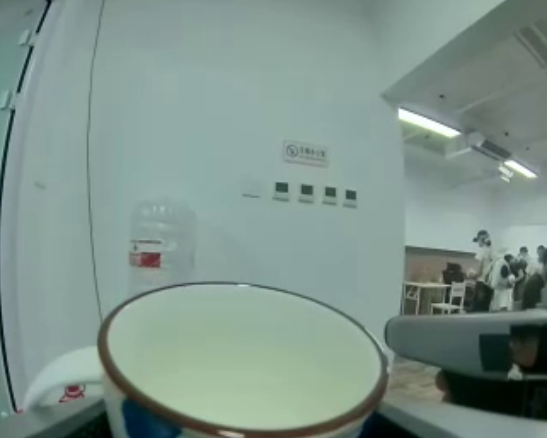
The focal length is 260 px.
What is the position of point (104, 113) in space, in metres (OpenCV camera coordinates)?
(-0.801, -0.553, 1.086)

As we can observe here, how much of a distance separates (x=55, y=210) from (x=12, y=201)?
0.238m

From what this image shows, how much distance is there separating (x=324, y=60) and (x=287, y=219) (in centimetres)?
103.7

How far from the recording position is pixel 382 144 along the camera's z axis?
61.55 inches

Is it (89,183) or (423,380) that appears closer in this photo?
(89,183)

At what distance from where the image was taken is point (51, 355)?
843 mm

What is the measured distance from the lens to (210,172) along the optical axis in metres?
1.214

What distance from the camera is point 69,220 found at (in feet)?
3.186

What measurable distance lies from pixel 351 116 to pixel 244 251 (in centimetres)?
102.0

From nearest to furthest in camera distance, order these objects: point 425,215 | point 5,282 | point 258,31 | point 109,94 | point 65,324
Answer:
1. point 5,282
2. point 65,324
3. point 109,94
4. point 258,31
5. point 425,215

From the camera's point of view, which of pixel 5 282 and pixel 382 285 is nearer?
pixel 5 282

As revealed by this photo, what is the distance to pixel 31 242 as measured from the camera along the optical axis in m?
0.819

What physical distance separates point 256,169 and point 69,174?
0.911 metres

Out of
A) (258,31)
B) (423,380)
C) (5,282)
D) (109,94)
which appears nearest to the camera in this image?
(5,282)

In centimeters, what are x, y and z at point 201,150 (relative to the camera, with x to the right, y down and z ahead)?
(-33.8, -33.7, 121.4)

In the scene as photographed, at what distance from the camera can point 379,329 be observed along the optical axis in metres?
1.403

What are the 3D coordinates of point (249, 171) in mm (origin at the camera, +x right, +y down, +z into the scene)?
(-114, -237, 1275)

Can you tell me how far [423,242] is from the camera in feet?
12.742

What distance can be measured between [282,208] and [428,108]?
3463 mm

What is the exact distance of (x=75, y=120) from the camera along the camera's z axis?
3.395ft

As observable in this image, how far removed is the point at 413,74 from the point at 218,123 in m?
1.187

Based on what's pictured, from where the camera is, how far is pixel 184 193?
1163 millimetres

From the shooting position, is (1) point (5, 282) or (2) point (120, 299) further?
(2) point (120, 299)
